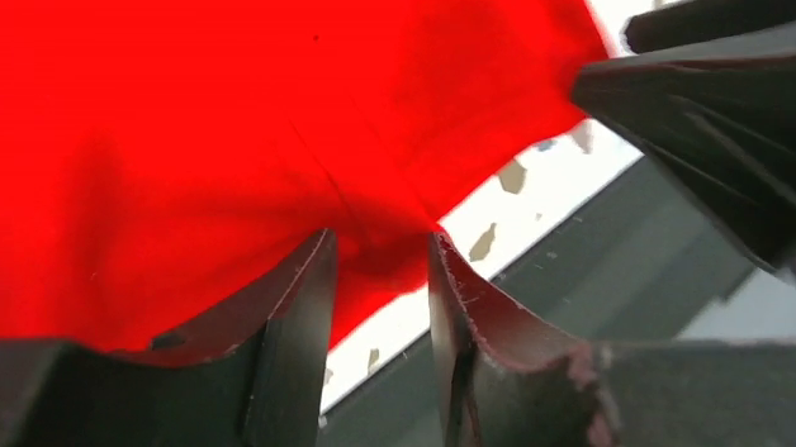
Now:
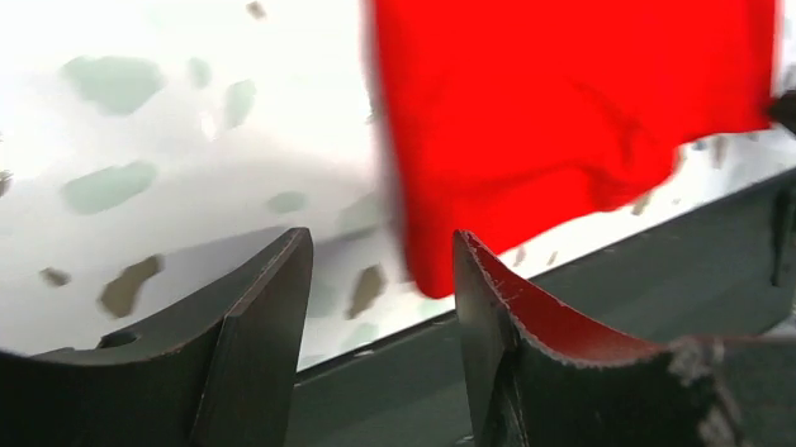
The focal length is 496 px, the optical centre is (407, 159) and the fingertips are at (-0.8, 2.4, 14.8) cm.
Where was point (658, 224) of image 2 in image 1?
[532, 247]
